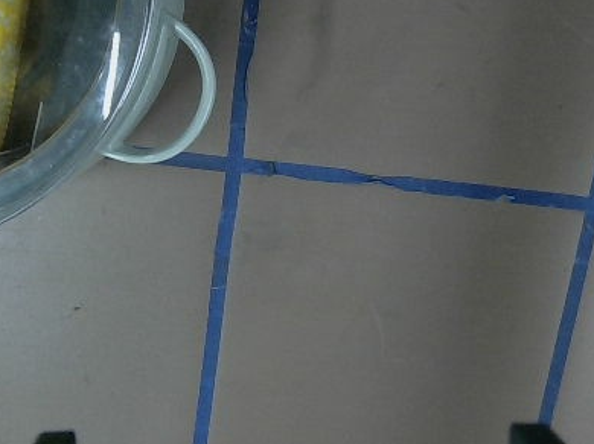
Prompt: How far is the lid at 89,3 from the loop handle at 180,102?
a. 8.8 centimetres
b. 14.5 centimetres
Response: a.

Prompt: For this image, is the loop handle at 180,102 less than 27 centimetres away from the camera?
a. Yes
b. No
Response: b.

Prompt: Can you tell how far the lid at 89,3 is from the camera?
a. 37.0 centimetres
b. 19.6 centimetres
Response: a.

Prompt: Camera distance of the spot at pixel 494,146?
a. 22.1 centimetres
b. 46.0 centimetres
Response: b.

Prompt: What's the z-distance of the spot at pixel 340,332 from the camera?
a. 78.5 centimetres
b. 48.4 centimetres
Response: b.

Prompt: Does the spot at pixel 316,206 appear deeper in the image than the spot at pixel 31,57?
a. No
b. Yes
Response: b.

